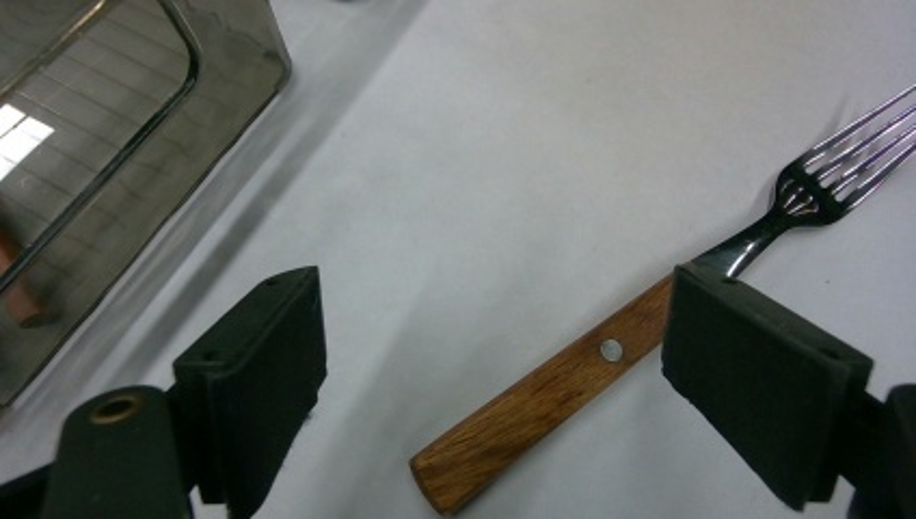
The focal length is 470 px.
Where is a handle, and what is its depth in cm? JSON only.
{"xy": [476, 450], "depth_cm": 11.9}
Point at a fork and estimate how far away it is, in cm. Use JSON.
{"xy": [826, 182], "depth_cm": 16.1}
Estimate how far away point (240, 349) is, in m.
0.07
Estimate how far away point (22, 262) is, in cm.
11.0
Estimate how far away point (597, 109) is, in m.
0.17
